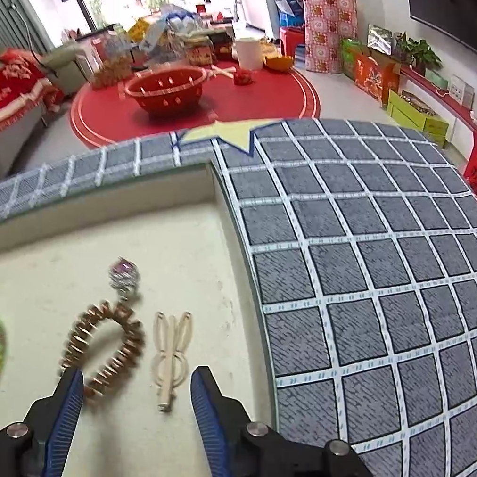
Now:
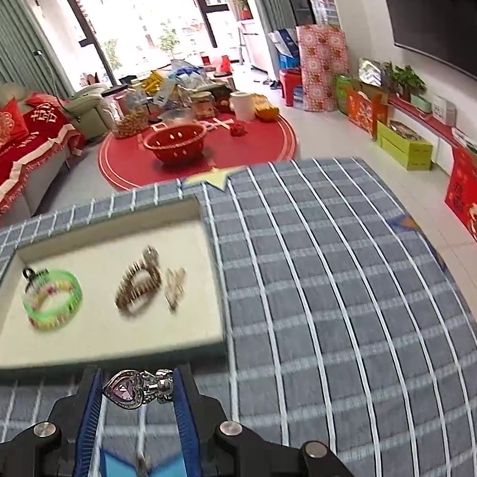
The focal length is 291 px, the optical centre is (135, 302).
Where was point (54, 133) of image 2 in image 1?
[28, 89]
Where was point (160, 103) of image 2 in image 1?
[146, 49]
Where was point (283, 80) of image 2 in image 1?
[283, 38]
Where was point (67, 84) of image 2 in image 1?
[46, 39]
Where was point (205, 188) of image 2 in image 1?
[218, 148]
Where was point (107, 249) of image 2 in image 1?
[53, 254]
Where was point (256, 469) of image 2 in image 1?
on the gripper
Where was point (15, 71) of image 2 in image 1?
out of view
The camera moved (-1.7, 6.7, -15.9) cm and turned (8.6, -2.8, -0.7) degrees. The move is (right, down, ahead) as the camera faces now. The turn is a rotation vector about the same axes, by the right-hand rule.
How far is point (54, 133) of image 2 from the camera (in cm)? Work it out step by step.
Match in image 1: (28, 89)
Lens distortion: too large to triangulate
Estimated depth ≈ 176.6 cm
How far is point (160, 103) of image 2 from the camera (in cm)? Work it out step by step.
Match in image 1: (146, 49)
Lens distortion: too large to triangulate
Estimated depth ≈ 100.1 cm
